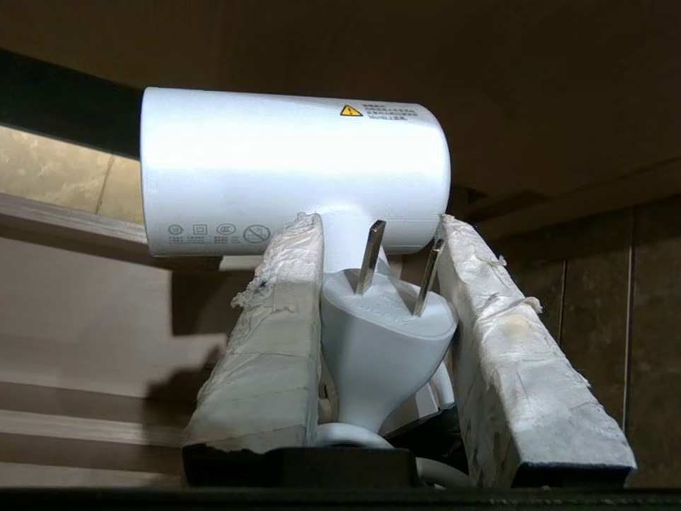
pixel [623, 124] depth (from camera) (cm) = 30.3
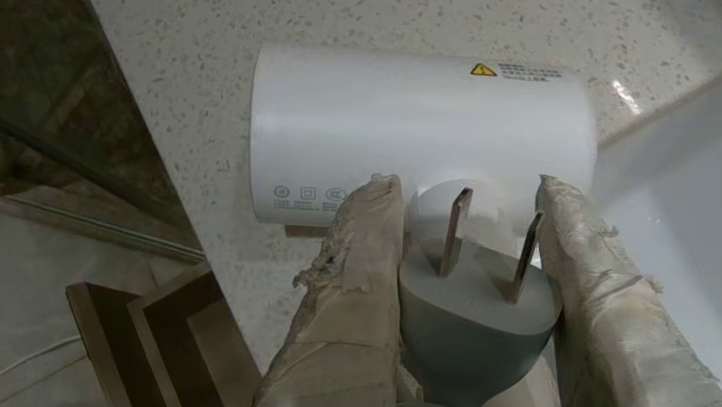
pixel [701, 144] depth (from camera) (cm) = 36.1
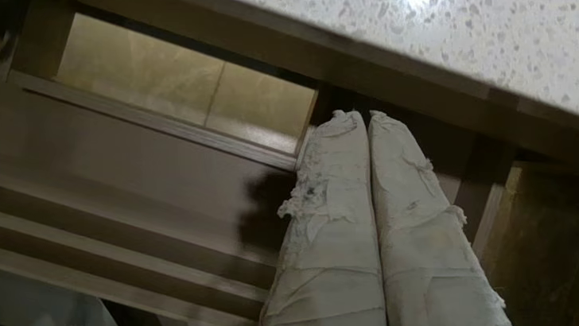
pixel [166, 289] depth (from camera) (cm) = 62.8
